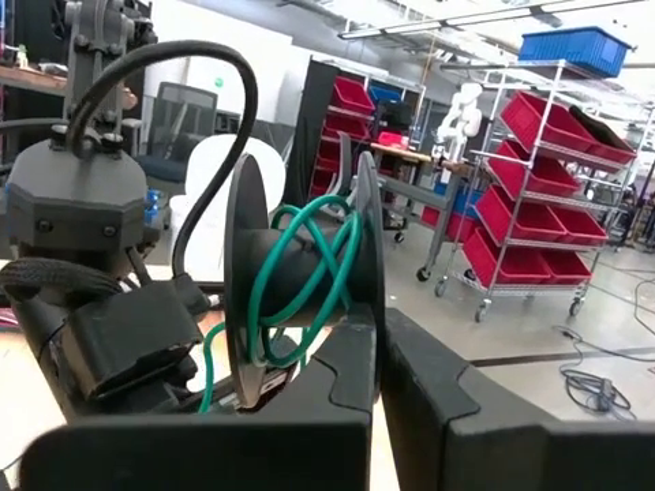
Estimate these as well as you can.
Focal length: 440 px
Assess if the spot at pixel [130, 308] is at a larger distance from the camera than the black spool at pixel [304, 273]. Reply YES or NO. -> YES
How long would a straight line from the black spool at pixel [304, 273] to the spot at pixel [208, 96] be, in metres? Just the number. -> 4.127
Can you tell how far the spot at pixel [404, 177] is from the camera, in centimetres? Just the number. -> 416.0
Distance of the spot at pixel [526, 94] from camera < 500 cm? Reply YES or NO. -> YES
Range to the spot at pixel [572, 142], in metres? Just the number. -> 2.879
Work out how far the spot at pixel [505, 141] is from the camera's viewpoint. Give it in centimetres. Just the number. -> 300.8
